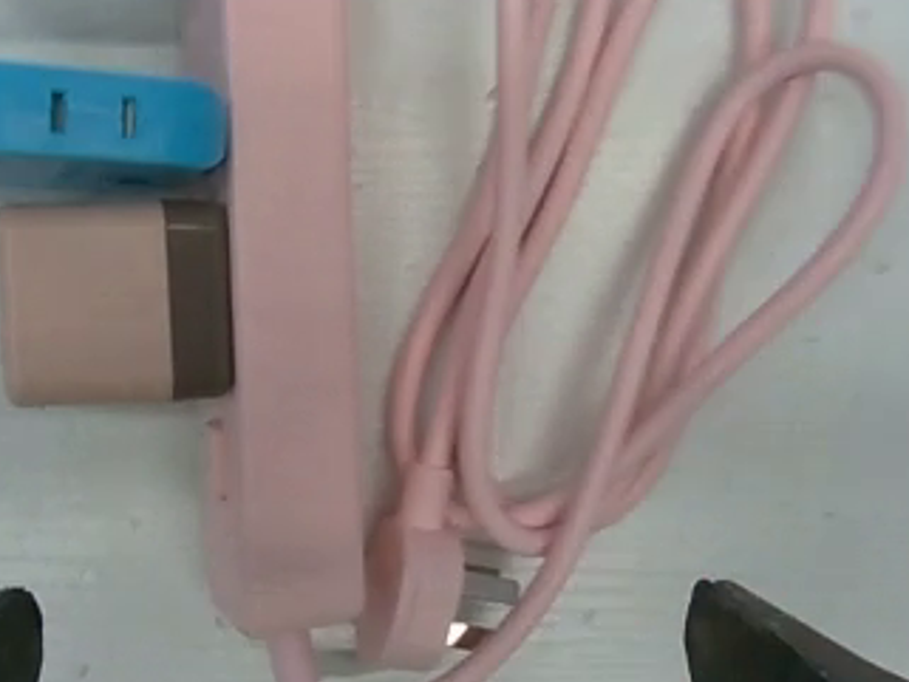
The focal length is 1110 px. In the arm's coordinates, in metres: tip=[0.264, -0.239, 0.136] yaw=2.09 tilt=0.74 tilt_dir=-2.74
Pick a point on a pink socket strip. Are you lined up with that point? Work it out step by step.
Pink socket strip: at (284, 474)
Where the gripper would land, going straight down: (337, 491)
Offset right in the image ≈ -0.011 m
Offset up in the image ≈ 0.004 m
Image right, in the arm's axes = (cos(yaw), sin(yaw)) = (cos(2.09), sin(2.09)) = (-0.496, 0.868)
Image up, in the arm's axes = (-sin(yaw), cos(yaw)) = (-0.868, -0.496)
Move = offset right × image right + offset up × image up = -0.011 × (-0.496, 0.868) + 0.004 × (-0.868, -0.496) = (0.002, -0.012) m
Goal = tip + move = (0.264, -0.239) + (0.002, -0.012) = (0.266, -0.251) m
Distance to move = √(0.002² + (-0.012)²) = 0.012 m
Lined up (within 0.02 m)? 0.012 < 0.02, so yes
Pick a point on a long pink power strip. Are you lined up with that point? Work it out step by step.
Long pink power strip: at (290, 567)
Where the gripper would land, going straight down: (337, 491)
Offset right in the image ≈ -0.010 m
Offset up in the image ≈ -0.016 m
Image right, in the arm's axes = (cos(yaw), sin(yaw)) = (cos(2.09), sin(2.09)) = (-0.496, 0.868)
Image up, in the arm's axes = (-sin(yaw), cos(yaw)) = (-0.868, -0.496)
Move = offset right × image right + offset up × image up = -0.010 × (-0.496, 0.868) + (-0.016) × (-0.868, -0.496) = (0.019, -0.001) m
Goal = tip + move = (0.264, -0.239) + (0.019, -0.001) = (0.283, -0.240) m
Distance to move = √(0.019² + (-0.001)²) = 0.019 m
Lined up (within 0.02 m)? 0.019 < 0.02, so yes
